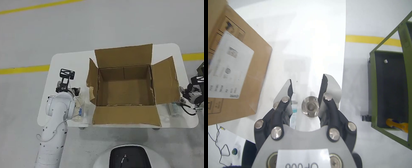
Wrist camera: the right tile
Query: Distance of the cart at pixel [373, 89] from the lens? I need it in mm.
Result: About 616 mm.
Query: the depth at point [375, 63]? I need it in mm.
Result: About 643 mm.
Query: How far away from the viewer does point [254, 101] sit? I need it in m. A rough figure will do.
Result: About 0.23 m.
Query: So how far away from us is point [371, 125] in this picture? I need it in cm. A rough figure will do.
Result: About 60 cm.
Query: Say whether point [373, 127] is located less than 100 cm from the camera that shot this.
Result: Yes.
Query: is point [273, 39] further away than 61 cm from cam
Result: No.
